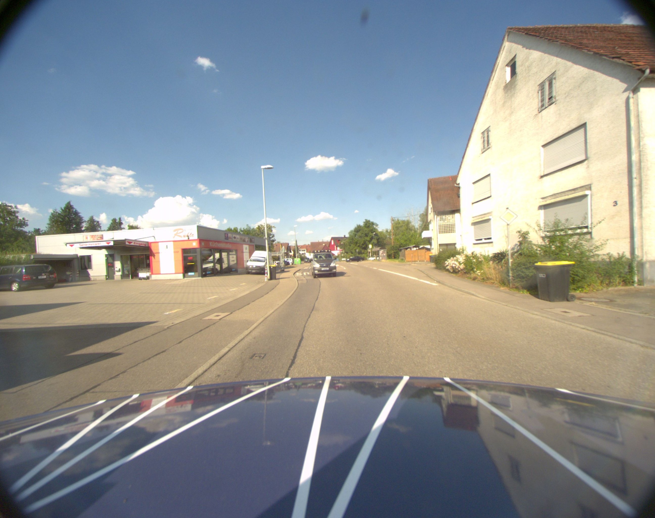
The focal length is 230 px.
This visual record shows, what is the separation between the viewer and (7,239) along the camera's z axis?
5735 cm

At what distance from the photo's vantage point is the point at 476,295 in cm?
855

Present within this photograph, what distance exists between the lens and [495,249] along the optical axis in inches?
536

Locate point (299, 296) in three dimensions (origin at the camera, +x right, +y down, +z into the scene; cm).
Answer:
(-131, 155, 1023)

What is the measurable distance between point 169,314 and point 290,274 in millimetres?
17061

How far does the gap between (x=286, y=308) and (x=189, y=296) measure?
5.94m

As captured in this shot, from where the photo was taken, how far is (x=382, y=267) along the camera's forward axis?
101ft

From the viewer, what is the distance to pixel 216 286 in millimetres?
14105

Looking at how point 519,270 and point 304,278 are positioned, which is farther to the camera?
point 304,278

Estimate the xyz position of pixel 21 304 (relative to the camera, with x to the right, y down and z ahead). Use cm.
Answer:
(-1348, 189, 1010)

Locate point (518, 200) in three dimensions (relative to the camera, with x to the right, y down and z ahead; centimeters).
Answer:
(978, -315, 1185)

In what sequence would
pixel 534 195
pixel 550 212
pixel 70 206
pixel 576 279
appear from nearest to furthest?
pixel 576 279 < pixel 550 212 < pixel 534 195 < pixel 70 206

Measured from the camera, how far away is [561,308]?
6144mm

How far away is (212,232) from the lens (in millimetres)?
22548

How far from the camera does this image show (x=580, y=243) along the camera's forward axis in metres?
7.60

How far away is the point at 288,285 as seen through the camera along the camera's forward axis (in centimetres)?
1393

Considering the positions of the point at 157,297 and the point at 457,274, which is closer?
the point at 157,297

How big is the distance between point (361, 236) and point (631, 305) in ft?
208

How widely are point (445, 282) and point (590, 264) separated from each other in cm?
571

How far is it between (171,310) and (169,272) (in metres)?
13.5

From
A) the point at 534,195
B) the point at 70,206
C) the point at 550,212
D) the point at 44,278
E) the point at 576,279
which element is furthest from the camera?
the point at 70,206

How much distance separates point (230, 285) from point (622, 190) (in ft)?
58.7

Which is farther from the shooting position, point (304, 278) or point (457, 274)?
point (304, 278)
